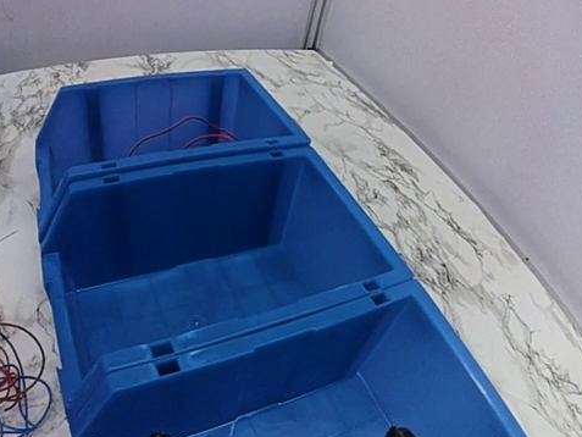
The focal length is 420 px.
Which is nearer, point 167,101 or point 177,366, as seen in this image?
point 177,366

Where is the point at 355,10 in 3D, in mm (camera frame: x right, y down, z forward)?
(130, -413, 763)

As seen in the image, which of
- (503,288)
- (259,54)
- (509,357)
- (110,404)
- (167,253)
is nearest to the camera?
(110,404)

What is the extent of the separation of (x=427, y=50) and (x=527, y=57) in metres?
0.191

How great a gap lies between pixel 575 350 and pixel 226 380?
16.50 inches

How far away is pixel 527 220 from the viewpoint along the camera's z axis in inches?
20.34

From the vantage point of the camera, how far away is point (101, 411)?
0.186 metres

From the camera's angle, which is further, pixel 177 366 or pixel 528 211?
pixel 528 211

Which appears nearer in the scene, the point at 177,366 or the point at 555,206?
the point at 177,366

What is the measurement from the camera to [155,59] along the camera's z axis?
69.5 centimetres

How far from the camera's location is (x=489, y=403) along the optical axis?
8.46 inches

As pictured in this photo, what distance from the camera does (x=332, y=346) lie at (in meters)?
0.262

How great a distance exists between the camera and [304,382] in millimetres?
293

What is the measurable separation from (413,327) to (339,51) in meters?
0.711

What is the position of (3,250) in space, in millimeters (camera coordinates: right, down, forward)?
(-281, 28, 344)

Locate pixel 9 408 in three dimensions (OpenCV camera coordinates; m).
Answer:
(-0.211, 0.140, 0.243)

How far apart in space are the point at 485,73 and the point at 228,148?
416 millimetres

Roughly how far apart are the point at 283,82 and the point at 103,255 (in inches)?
19.31

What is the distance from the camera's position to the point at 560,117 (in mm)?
445

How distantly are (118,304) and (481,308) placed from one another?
0.367 meters

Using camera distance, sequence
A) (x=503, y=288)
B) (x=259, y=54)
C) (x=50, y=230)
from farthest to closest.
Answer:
(x=259, y=54), (x=503, y=288), (x=50, y=230)

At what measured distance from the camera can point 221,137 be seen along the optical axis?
485 mm

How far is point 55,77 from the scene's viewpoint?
1.962 feet
